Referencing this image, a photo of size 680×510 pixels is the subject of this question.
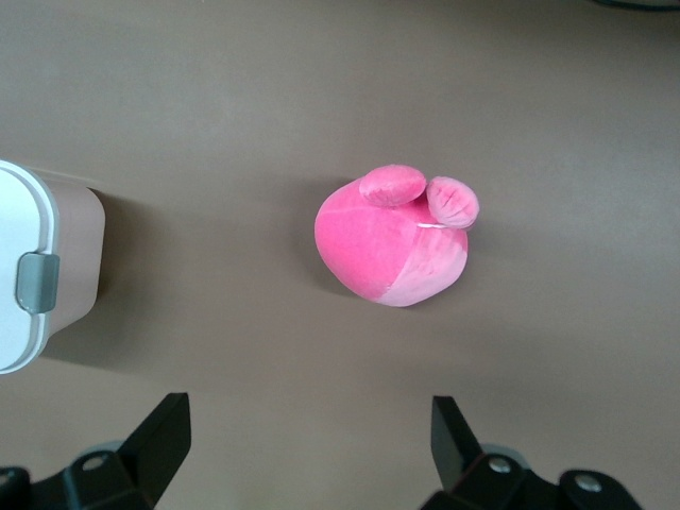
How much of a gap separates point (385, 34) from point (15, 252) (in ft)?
1.646

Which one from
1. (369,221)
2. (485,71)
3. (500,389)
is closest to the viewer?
(369,221)

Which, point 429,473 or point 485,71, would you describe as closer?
point 485,71

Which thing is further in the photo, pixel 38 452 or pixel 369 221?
pixel 38 452

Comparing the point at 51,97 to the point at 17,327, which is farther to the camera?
the point at 51,97

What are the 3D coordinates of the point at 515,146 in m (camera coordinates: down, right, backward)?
(-0.148, 0.231, -0.547)

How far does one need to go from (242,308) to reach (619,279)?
20.94 inches

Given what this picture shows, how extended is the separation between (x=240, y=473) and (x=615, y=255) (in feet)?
2.081

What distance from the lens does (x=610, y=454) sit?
60.4 cm

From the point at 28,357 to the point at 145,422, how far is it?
438 millimetres

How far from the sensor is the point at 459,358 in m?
0.591

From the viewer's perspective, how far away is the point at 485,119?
0.543 m

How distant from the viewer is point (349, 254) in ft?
1.500

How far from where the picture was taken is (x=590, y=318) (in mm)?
577

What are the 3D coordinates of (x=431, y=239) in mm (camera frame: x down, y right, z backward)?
(-18, 92, -425)

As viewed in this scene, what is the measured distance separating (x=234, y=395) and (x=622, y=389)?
0.567 metres

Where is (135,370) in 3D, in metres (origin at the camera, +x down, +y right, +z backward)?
(0.169, -0.309, -0.609)

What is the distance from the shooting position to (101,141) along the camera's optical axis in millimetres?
561

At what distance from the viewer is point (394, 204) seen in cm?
40.1

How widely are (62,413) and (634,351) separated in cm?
85.3

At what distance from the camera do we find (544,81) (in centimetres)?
53.3

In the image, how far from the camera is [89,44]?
543 mm

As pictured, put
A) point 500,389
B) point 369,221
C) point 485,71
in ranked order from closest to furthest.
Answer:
1. point 369,221
2. point 485,71
3. point 500,389
